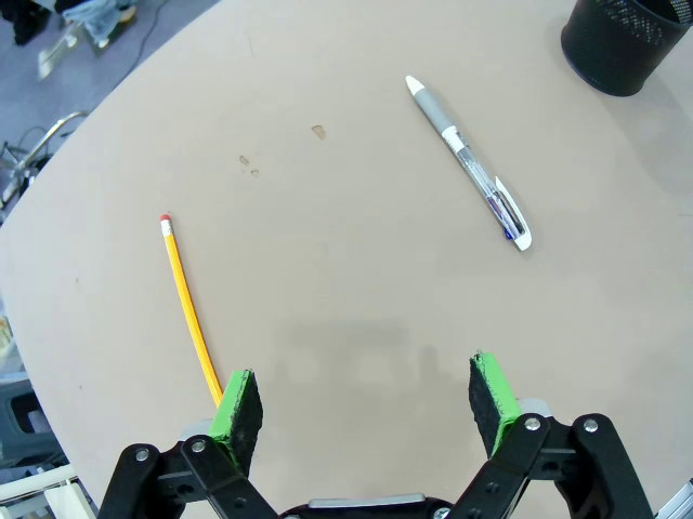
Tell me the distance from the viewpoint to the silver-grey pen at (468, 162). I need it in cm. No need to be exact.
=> 24 cm.
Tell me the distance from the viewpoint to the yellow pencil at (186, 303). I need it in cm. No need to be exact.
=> 26 cm.
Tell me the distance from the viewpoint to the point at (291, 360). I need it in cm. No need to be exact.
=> 25 cm.
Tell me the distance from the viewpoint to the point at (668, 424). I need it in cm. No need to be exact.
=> 21 cm.
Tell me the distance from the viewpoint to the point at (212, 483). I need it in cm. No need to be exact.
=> 8 cm.
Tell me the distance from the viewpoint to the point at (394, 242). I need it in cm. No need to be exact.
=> 25 cm.
